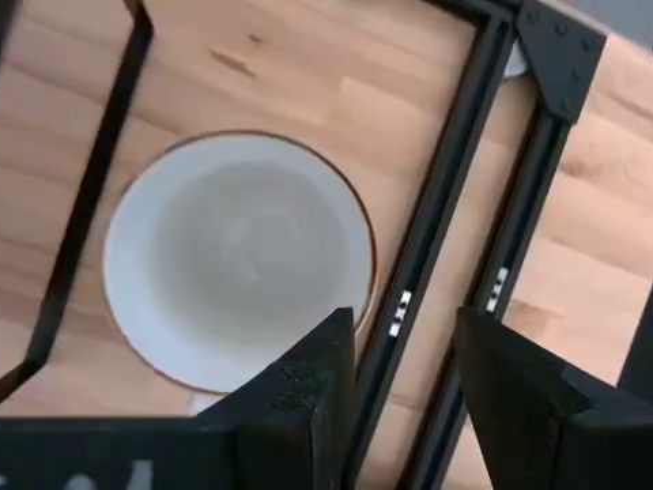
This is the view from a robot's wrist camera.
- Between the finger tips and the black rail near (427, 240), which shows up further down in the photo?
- the finger tips
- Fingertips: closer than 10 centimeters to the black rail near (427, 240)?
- no
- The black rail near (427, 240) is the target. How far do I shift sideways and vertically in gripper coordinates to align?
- right 2.6 centimeters, then down 3.6 centimeters
